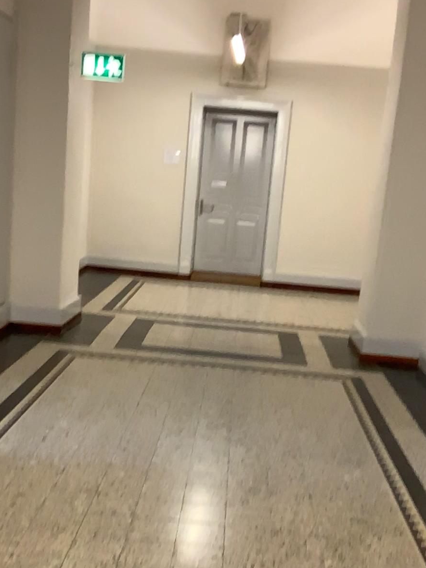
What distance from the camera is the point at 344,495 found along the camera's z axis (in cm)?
370

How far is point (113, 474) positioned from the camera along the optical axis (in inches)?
146

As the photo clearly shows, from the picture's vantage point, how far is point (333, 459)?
417 centimetres

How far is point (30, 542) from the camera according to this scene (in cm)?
297

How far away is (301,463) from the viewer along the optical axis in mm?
4060

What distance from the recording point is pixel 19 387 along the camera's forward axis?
193 inches

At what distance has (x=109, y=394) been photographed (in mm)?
4946
